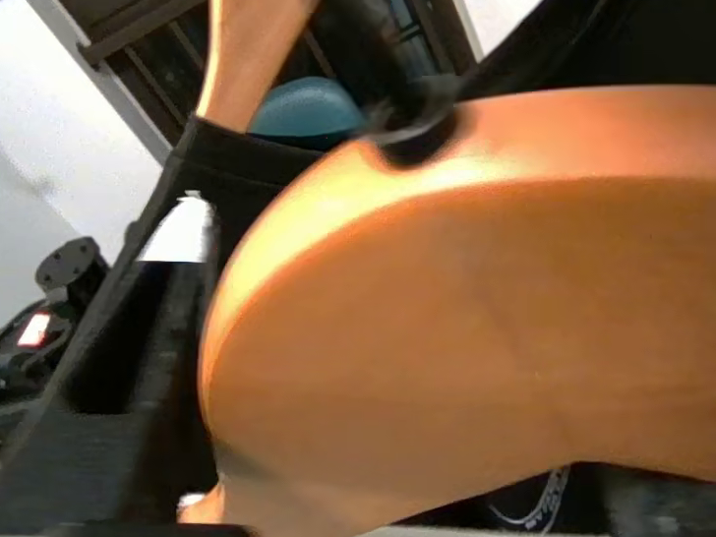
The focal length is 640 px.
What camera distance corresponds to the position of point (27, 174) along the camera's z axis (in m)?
1.585

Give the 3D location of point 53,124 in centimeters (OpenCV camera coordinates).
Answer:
(-75.1, -35.6, 151.7)

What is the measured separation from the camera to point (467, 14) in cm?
156.2

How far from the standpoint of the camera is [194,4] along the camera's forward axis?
143.6 centimetres

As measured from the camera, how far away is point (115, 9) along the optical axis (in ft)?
4.729

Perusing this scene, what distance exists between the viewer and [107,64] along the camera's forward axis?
4.972ft

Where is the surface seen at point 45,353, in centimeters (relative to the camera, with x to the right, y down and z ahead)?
(-26.6, 7.2, 53.1)

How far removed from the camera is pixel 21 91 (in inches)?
57.01

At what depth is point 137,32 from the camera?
145.6 centimetres

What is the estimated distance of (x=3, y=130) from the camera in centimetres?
149.7

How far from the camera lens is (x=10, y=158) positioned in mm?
1549
